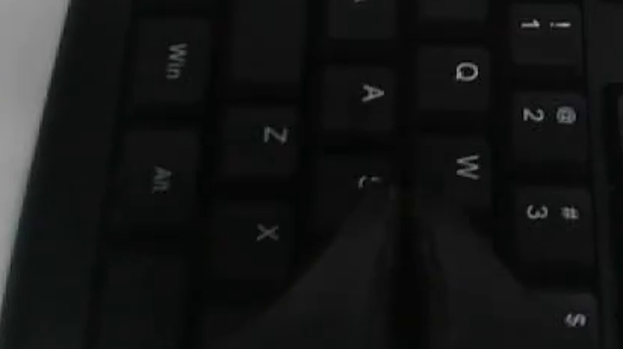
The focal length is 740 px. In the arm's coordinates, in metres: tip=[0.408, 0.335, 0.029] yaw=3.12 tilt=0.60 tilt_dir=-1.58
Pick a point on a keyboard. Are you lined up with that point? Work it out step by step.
Keyboard: pixel (269, 58)
Going straight down, the gripper lands at: (399, 270)
Error right in the picture ≈ -0.027 m
Error up in the picture ≈ 0.041 m
Picture right, in the arm's axes = (cos(yaw), sin(yaw)) = (cos(3.12), sin(3.12)) = (-1.000, 0.022)
Picture up, in the arm's axes = (-sin(yaw), cos(yaw)) = (-0.022, -1.000)
Move = error right × picture right + error up × picture up = -0.027 × (-1.000, 0.022) + 0.041 × (-0.022, -1.000) = (0.026, -0.042) m
New position = tip + move = (0.408, 0.335) + (0.026, -0.042) = (0.434, 0.293) m
Distance to move = √(0.026² + (-0.042)²) = 0.049 m
Lined up (within 0.02 m)? 0.049 ≥ 0.02, so no
